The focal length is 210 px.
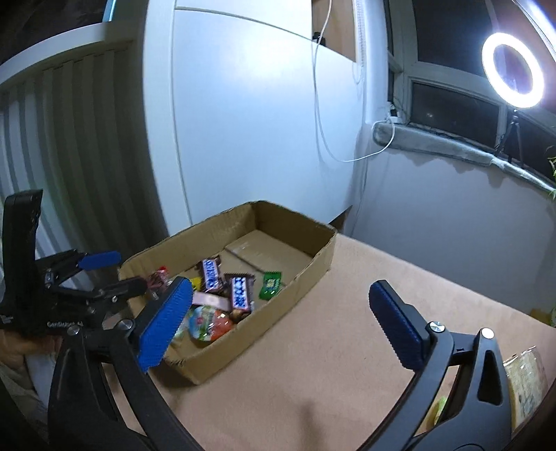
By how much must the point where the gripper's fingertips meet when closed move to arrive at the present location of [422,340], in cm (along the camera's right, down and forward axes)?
(5.1, 0.8, -7.4)

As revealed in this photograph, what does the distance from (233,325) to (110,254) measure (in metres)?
0.17

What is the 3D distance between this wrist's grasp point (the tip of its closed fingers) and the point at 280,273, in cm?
16.9

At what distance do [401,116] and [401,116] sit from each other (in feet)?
0.04

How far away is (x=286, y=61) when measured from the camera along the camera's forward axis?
32.3 centimetres

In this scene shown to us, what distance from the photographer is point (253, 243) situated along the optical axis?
0.36 meters

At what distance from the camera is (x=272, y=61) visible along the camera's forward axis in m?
0.30

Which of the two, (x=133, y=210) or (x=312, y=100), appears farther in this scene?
(x=312, y=100)

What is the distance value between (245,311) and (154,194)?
188 mm

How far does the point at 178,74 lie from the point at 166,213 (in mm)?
185

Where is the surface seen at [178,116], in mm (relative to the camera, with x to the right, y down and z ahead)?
(-128, -130, 228)

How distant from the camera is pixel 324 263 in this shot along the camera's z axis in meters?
0.27

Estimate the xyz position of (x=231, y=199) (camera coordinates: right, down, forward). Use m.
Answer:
(-0.079, -0.032, 0.351)

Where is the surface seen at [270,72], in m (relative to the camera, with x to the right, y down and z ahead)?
(-0.015, -0.256, 0.310)

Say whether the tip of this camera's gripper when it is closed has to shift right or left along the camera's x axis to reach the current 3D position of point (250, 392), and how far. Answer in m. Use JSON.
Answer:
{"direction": "left", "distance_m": 0.028}

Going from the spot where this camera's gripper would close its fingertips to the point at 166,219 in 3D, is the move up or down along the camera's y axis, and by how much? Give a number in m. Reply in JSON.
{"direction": "up", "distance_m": 0.035}

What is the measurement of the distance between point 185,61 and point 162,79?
42mm

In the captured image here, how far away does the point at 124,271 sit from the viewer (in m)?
0.21

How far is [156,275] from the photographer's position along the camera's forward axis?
0.787 feet

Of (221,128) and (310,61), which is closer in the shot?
(221,128)

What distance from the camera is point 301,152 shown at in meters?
0.45

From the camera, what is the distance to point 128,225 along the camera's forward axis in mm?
339

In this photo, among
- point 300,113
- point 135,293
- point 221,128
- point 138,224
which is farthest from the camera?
point 300,113

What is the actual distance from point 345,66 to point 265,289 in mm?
594

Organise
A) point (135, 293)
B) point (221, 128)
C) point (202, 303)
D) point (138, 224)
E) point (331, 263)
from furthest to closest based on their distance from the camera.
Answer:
point (138, 224) → point (331, 263) → point (221, 128) → point (202, 303) → point (135, 293)

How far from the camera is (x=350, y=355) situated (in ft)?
0.61
